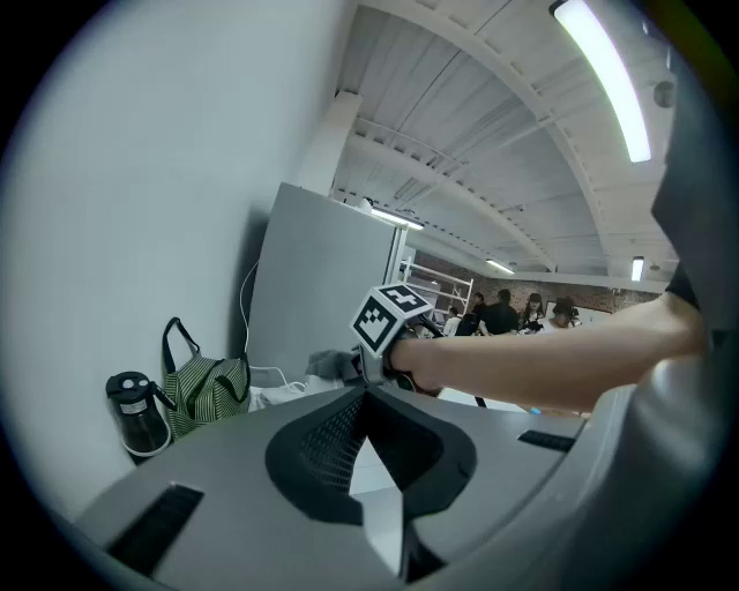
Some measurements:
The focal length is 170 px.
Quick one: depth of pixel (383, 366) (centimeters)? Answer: 23.2
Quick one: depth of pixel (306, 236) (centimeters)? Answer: 62.2
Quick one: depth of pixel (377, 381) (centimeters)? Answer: 22.8
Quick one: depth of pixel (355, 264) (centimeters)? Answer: 69.7
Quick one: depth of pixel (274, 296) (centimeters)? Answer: 60.1
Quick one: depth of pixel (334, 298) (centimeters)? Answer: 68.2
